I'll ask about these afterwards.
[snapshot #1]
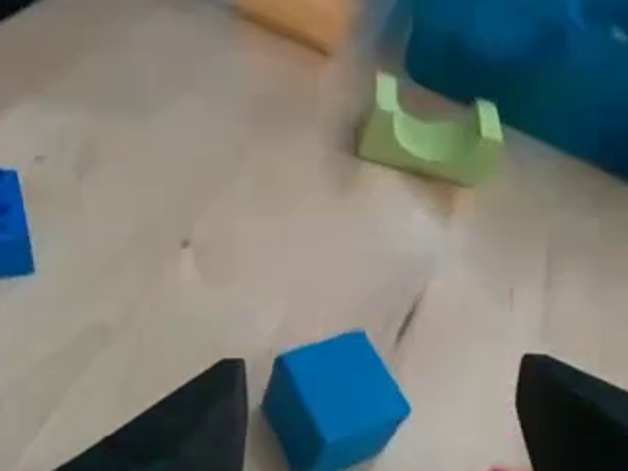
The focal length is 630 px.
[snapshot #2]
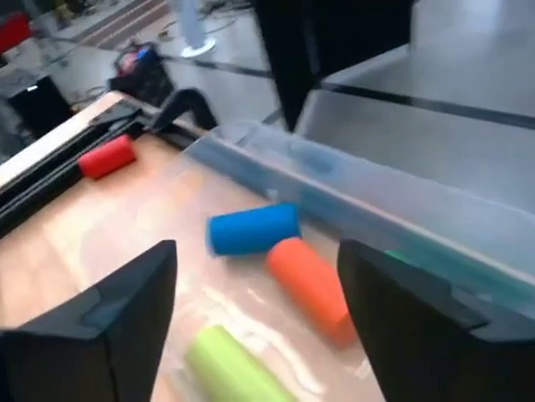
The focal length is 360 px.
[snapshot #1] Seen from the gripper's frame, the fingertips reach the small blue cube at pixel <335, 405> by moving 5 mm left, 36 mm down and 56 mm forward.
